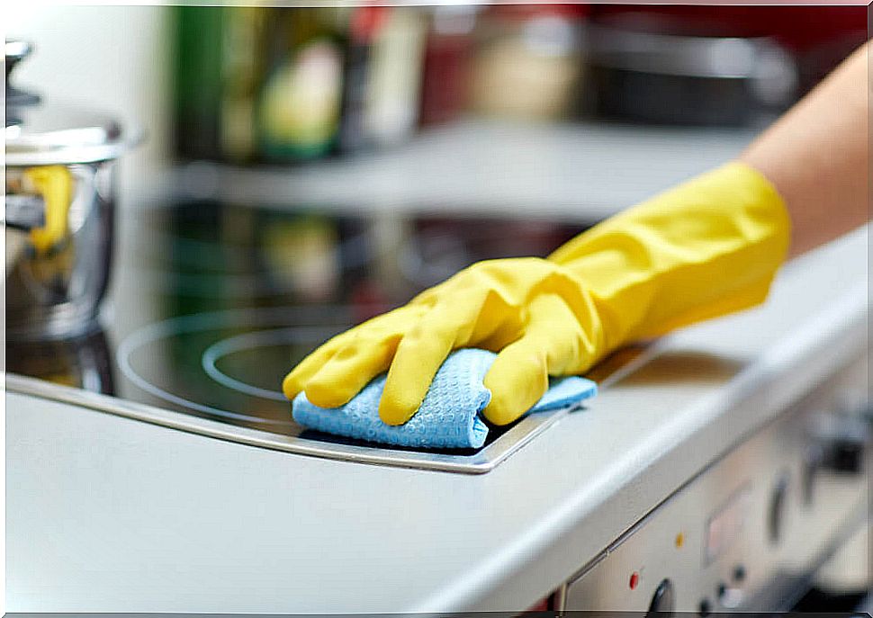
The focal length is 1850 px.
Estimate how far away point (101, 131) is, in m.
1.089
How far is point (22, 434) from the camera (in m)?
0.933
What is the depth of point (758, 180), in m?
1.056
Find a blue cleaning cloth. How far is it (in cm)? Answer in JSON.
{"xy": [435, 410], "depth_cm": 90.6}
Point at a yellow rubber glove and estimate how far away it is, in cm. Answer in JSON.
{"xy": [567, 300], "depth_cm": 101.0}
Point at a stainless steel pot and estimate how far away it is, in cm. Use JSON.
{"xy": [56, 210], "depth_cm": 107.5}
